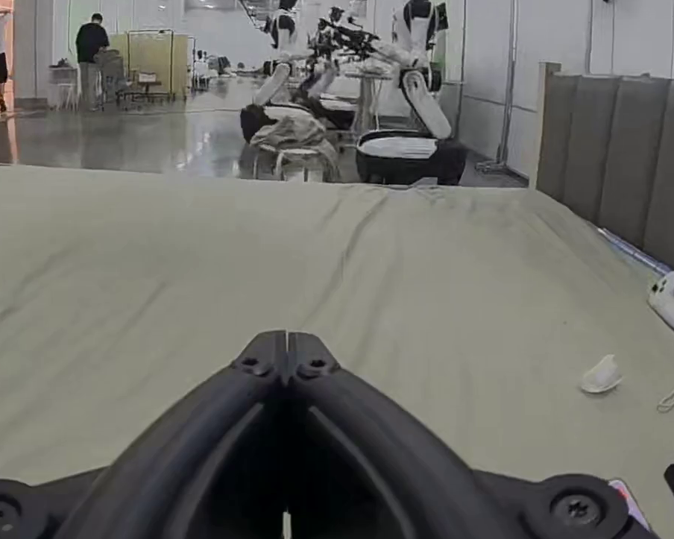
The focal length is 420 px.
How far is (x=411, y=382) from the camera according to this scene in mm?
437

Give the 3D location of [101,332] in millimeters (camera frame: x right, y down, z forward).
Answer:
(-265, 86, 441)

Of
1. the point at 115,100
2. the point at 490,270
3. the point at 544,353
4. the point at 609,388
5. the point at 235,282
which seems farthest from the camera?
the point at 115,100

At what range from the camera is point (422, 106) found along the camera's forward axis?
256.2 cm

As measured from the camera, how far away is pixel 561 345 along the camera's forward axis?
499 millimetres

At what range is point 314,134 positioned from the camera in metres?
1.64

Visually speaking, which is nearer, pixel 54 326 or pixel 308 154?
pixel 54 326

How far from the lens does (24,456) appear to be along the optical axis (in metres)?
0.27

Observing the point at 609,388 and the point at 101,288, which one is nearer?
the point at 609,388

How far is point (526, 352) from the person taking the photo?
487 mm

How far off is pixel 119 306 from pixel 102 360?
11.1 centimetres

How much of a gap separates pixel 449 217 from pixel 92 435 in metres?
0.80

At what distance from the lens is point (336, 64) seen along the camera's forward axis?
15.411 feet

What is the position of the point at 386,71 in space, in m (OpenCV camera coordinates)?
(0.497, -1.795, 3.612)

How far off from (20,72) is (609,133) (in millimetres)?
8072

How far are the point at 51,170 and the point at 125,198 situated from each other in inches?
15.51

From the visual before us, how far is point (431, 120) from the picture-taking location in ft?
8.54

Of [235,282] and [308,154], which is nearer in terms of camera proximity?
[235,282]

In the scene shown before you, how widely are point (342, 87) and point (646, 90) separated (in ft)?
16.46

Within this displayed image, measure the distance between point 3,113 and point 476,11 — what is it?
7241 millimetres

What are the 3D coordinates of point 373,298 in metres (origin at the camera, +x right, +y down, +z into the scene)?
(0.050, 0.041, 0.587)

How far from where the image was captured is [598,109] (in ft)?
2.78

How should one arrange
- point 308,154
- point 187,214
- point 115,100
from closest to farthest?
point 187,214, point 308,154, point 115,100
